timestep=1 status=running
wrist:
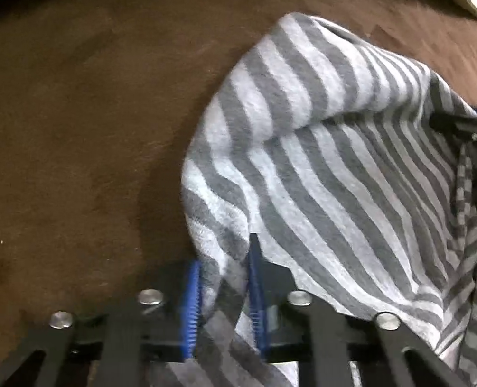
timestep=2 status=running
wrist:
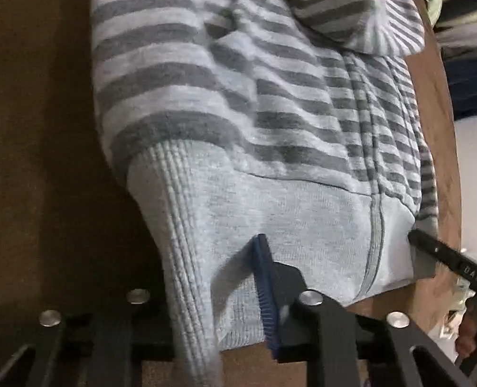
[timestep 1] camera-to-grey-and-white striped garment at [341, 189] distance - 0.134m.
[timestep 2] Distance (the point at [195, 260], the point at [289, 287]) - 0.032m.
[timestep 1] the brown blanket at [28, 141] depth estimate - 0.110m.
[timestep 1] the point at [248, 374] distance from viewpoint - 0.095m.
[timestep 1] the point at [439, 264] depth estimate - 0.141m.
